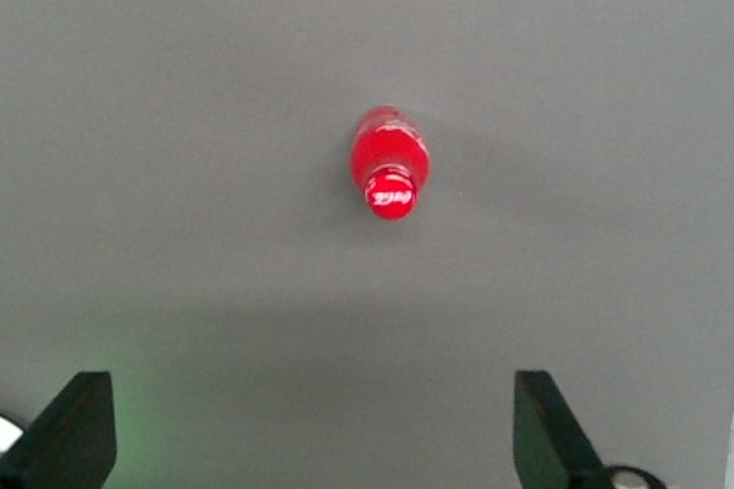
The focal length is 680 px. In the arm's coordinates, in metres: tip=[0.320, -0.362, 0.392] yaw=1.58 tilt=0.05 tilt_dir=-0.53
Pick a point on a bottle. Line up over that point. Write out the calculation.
Bottle: at (389, 163)
Where the gripper would land: (348, 155)
Gap right in the image ≈ 0.025 m
Gap up in the image ≈ 0.003 m
Image right, in the arm's axes = (cos(yaw), sin(yaw)) = (cos(1.58), sin(1.58)) = (-0.009, 1.000)
Image up, in the arm's axes = (-sin(yaw), cos(yaw)) = (-1.000, -0.009)
Move = gap right · image right + gap up · image up = 0.025 · (-0.009, 1.000) + 0.003 · (-1.000, -0.009) = (-0.003, 0.025) m
Target = tip + move = (0.320, -0.362) + (-0.003, 0.025) = (0.317, -0.337) m
Distance to move = √((-0.003)² + 0.025²) = 0.025 m
Already lined up (within 0.02 m)? 0.025 ≥ 0.02, so no
